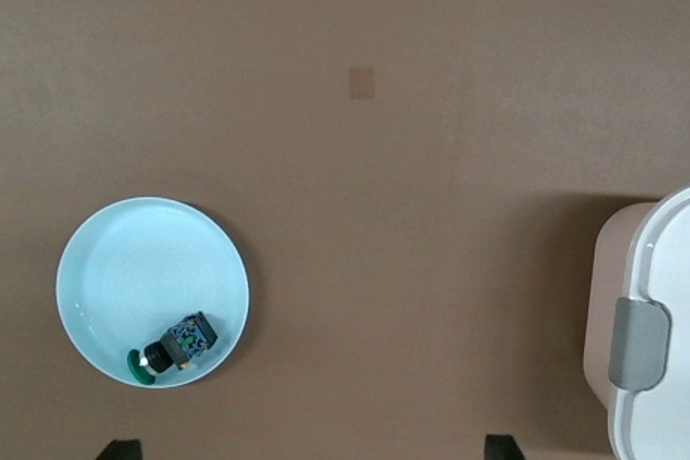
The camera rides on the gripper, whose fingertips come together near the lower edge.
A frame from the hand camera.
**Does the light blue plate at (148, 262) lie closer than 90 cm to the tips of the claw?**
yes

